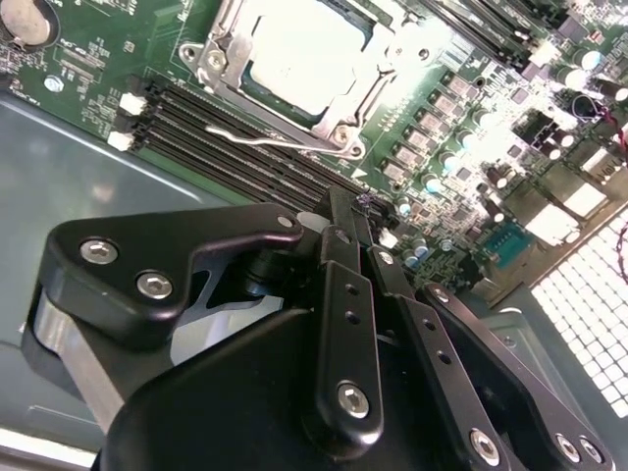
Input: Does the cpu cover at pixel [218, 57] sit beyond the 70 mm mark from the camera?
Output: yes
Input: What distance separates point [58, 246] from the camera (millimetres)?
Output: 68 mm
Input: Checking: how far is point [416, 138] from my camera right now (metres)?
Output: 0.196 m
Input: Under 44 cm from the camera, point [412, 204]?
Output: yes
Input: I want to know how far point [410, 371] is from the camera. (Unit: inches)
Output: 3.3 in
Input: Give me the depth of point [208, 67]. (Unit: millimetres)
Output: 178 mm
